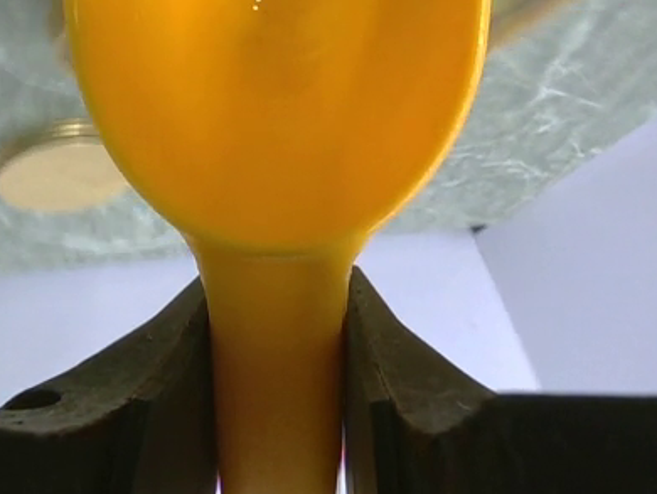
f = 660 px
(1) For my depth test, please say which of the orange scoop at [275, 16] and the round pale-gold disc at [61, 167] is the farther object.
Solution: The round pale-gold disc
(2) What's the distance to point [499, 376] from the camera position in inches?
Solution: 30.2 inches
(3) Estimate depth: point [305, 273]. Measure in inches.
Solution: 4.1 inches
(4) Which is at a greater distance from the camera, point [10, 321] or point [243, 424]?
Solution: Point [10, 321]
